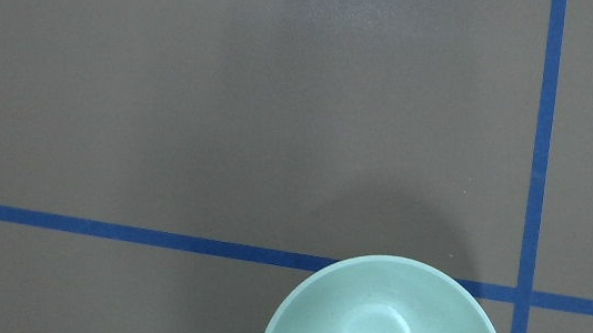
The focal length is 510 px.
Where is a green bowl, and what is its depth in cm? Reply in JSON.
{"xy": [374, 319], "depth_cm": 32.4}
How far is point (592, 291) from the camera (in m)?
0.331
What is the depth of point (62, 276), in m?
0.336
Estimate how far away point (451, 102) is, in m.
0.344
